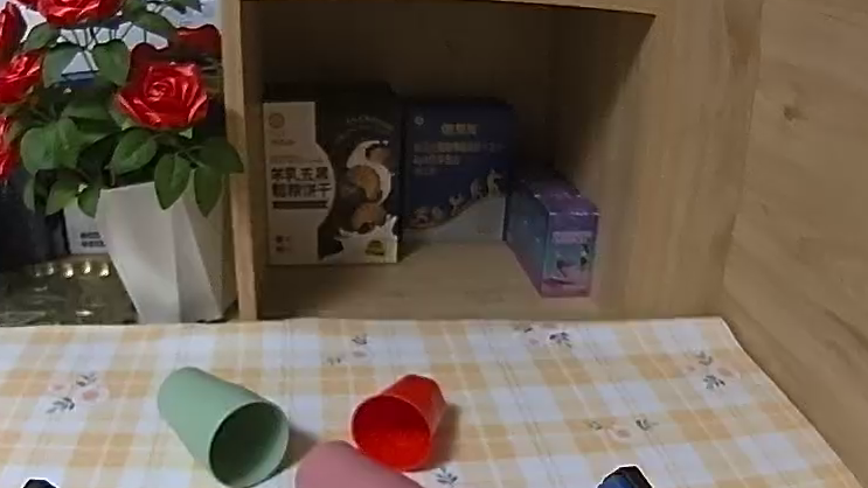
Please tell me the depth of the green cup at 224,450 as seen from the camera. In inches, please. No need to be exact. Roughly 22 in.
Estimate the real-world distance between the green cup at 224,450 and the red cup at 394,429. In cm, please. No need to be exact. It comes to 14 cm.
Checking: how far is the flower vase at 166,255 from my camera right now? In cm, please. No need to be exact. Maybe 74 cm.
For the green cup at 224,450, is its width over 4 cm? yes
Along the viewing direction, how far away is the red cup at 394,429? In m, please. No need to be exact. It's 0.57 m away.
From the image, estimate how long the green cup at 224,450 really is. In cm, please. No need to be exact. Maybe 11 cm.
